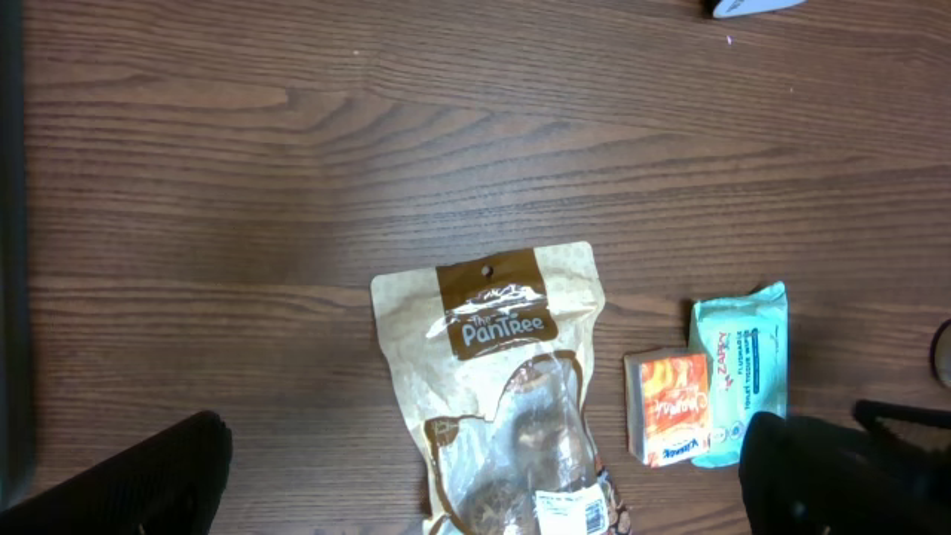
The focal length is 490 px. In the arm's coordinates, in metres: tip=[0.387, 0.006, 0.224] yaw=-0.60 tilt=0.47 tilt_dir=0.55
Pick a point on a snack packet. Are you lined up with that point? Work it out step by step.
Snack packet: at (483, 320)
Going straight down, the gripper lands at: (406, 310)
Gap right in the image ~ 0.049 m
Gap up in the image ~ -0.006 m
Image right, in the arm's axes = (cos(yaw), sin(yaw)) = (cos(-0.60), sin(-0.60)) = (0.825, -0.565)
Image up, in the arm's axes = (-sin(yaw), cos(yaw)) = (0.565, 0.825)
Move = gap right * image right + gap up * image up = 0.049 * (0.825, -0.565) + (-0.006) * (0.565, 0.825) = (0.037, -0.033) m
Target = tip + move = (0.387, 0.006) + (0.037, -0.033) = (0.424, -0.027) m
Distance to move = sqrt(0.037**2 + (-0.033)**2) = 0.050 m
Lined up (within 0.02 m)? 0.050 >= 0.02, so no
